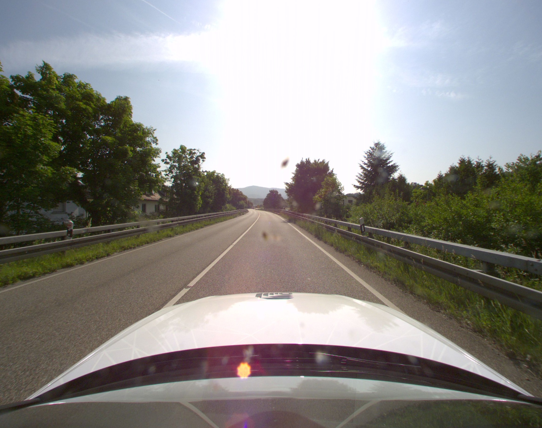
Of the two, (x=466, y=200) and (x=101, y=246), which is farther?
(x=101, y=246)

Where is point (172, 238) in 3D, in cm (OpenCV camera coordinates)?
(-514, 128, 1182)

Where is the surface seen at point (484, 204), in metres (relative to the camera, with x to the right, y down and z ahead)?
(5.48, -0.24, 5.80)

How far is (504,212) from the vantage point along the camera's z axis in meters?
5.22

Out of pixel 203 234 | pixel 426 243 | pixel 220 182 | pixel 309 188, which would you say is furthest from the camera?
pixel 220 182

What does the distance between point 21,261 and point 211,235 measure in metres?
7.52

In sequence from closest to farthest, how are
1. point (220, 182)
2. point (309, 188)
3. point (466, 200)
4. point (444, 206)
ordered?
1. point (444, 206)
2. point (466, 200)
3. point (309, 188)
4. point (220, 182)

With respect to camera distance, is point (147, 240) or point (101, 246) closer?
point (101, 246)

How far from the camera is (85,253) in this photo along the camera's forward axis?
7.02m

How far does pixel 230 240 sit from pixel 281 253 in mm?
3729

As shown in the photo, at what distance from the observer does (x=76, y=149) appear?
10.2m

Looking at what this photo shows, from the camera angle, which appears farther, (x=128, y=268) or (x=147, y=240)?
(x=147, y=240)

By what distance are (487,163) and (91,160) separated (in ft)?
89.0

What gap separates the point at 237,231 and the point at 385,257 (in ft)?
34.9

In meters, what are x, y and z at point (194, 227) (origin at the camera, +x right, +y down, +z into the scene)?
(-5.86, 1.02, 17.29)

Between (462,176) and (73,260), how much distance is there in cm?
2511

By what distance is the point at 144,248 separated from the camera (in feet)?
29.6

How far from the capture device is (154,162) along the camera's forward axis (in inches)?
554

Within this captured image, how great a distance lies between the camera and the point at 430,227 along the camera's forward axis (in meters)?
6.56

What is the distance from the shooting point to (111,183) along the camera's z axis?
10.8 meters

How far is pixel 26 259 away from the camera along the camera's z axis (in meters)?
6.16

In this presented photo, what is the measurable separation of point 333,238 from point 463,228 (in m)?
4.20

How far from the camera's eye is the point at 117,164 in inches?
423
